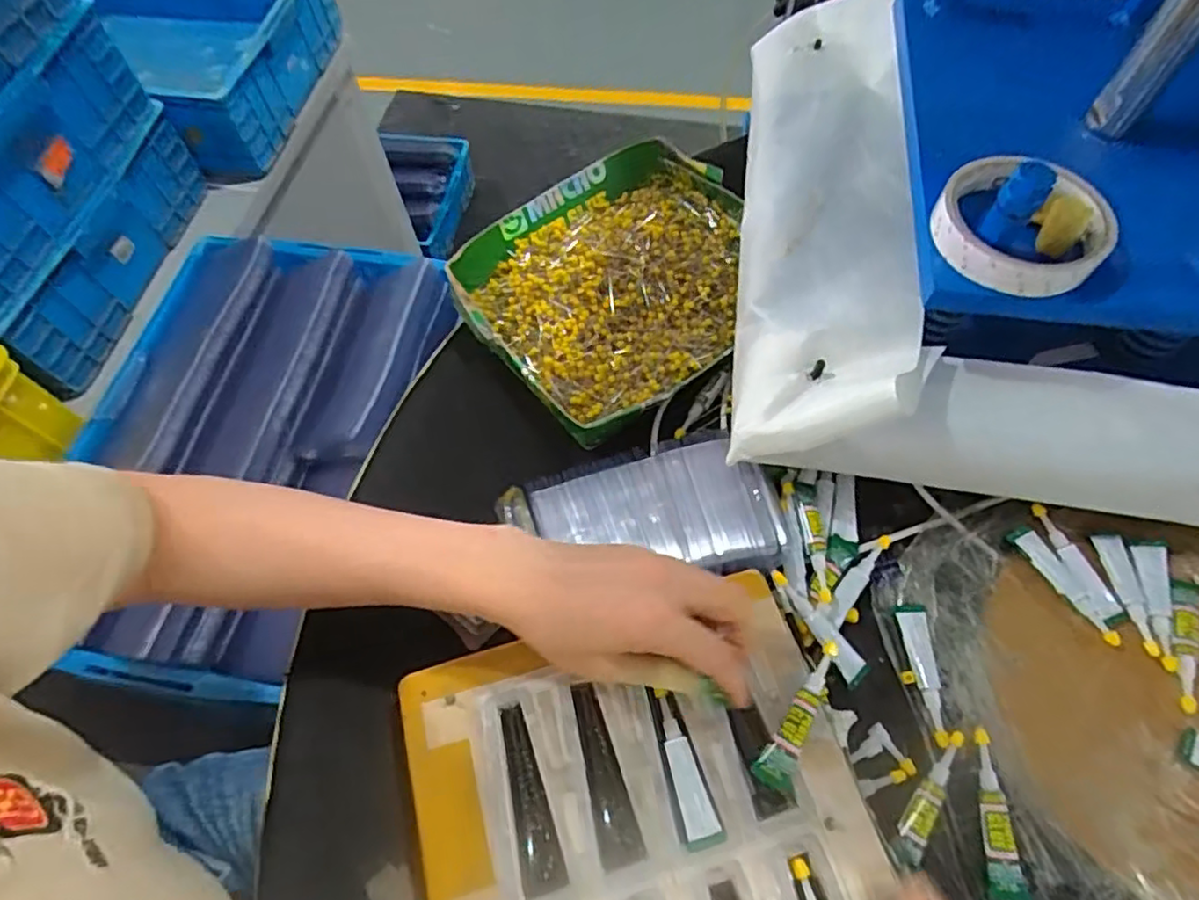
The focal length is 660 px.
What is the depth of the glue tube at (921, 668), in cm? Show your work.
Endpoints: (908, 605), (943, 748)
True span ≈ 9.0 cm
Span in pixels = √((943 − 908)² + (748 − 605)²) = 147 px
Depth = focal length × true span / span in pixels = 660 × 9.0 / 147 = 40.4 cm
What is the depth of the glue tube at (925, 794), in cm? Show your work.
Endpoints: (957, 730), (903, 870)
True span ≈ 8.4 cm
Span in pixels = √((957 − 903)² + (870 − 730)²) = 150 px
Depth = focal length × true span / span in pixels = 660 × 8.4 / 150 = 37.0 cm
